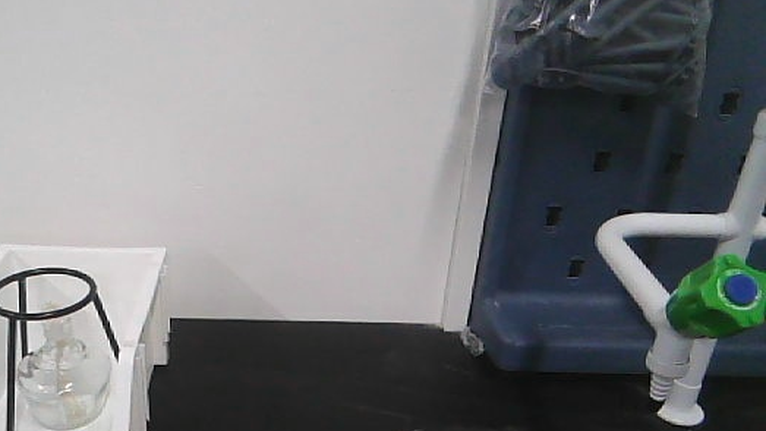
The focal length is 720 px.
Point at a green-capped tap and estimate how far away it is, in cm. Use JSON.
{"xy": [718, 301], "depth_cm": 38.8}
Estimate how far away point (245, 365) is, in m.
0.714
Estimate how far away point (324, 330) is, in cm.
77.5
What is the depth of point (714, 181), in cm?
68.6
